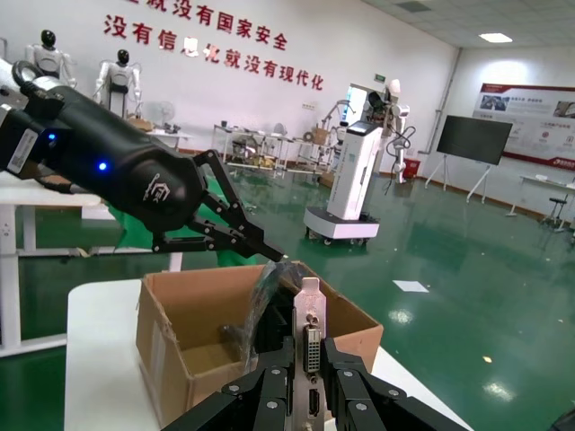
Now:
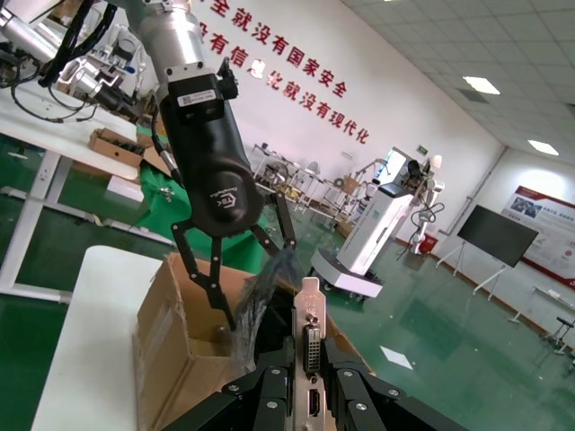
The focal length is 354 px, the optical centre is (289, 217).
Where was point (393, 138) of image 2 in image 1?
[348, 75]
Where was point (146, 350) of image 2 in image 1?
[154, 377]
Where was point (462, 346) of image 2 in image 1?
[469, 254]
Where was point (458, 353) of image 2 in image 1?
[467, 262]
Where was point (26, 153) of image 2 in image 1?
out of view
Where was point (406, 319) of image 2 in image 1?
[411, 246]
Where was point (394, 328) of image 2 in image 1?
[402, 258]
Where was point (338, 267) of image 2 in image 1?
[331, 219]
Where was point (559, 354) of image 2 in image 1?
[559, 231]
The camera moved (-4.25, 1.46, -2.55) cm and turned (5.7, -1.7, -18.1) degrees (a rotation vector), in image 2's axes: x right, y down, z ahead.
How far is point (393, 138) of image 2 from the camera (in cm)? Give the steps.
Same point in image 1: (348, 75)
Lens distortion: small
Without the rotation = (348, 75) rotated by (-5.7, 1.7, 18.1) degrees = (392, 139)
Shift in x = 392 - 393 = -1 px, too small to triangulate
Estimated depth: about 701.4 cm
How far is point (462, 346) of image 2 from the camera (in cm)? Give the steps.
Same point in image 1: (469, 254)
Lens distortion: small
Without the rotation = (469, 254) rotated by (-5.7, 1.7, 18.1) degrees = (460, 349)
Shift in y = 349 - 346 = 3 px, too small to triangulate
Estimated depth: about 370.5 cm
